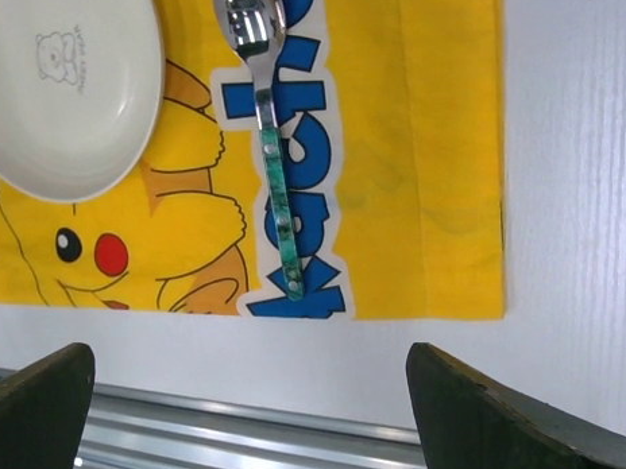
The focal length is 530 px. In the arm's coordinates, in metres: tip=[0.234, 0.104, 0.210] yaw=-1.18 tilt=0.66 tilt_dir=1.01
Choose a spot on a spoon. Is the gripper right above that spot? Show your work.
Spoon: at (248, 3)
Going straight down, the gripper lands at: (385, 208)
Offset right in the picture ≈ -0.079 m
Offset up in the picture ≈ 0.113 m
Picture right, in the arm's axes = (cos(yaw), sin(yaw)) = (cos(-1.18), sin(-1.18)) = (0.381, -0.925)
Picture up, in the arm's axes = (-sin(yaw), cos(yaw)) = (0.925, 0.381)
Move = offset right × picture right + offset up × picture up = -0.079 × (0.381, -0.925) + 0.113 × (0.925, 0.381) = (0.074, 0.116) m
Goal = tip + move = (0.234, 0.104) + (0.074, 0.116) = (0.308, 0.220) m
Length of the move = √(0.074² + 0.116²) = 0.138 m
Lined up (within 0.02 m)? 0.138 ≥ 0.02, so no
